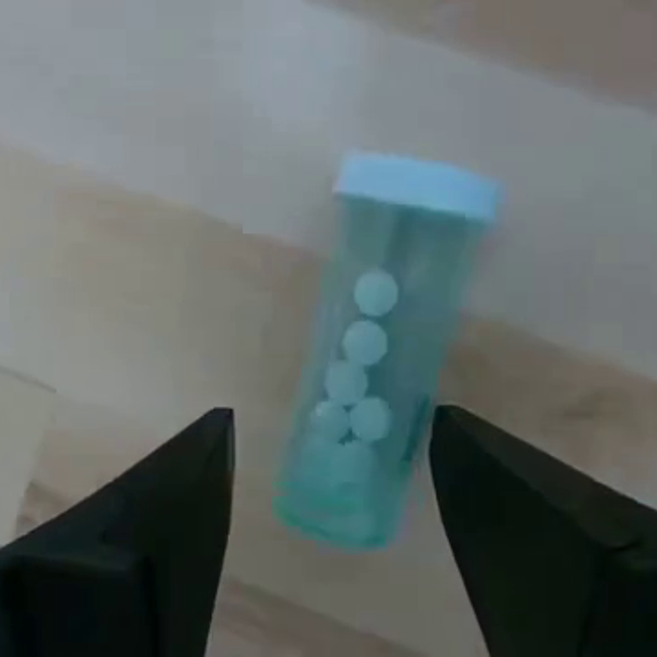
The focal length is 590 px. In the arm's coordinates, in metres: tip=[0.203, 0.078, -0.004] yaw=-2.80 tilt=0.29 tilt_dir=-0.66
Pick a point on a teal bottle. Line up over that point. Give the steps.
Teal bottle: pixel (384, 356)
Spot straight below the gripper: (337, 427)
Error right in the picture ≈ 0.008 m
Error up in the picture ≈ 0.014 m
Picture right, in the arm's axes = (cos(yaw), sin(yaw)) = (cos(-2.80), sin(-2.80)) = (-0.942, -0.335)
Picture up, in the arm's axes = (-sin(yaw), cos(yaw)) = (0.335, -0.942)
Move = error right × picture right + error up × picture up = 0.008 × (-0.942, -0.335) + 0.014 × (0.335, -0.942) = (-0.003, -0.016) m
New position = tip + move = (0.203, 0.078) + (-0.003, -0.016) = (0.200, 0.062) m
Length of the move = √((-0.003)² + (-0.016)²) = 0.016 m
Lined up already (within 0.02 m)? 0.016 < 0.02, so yes
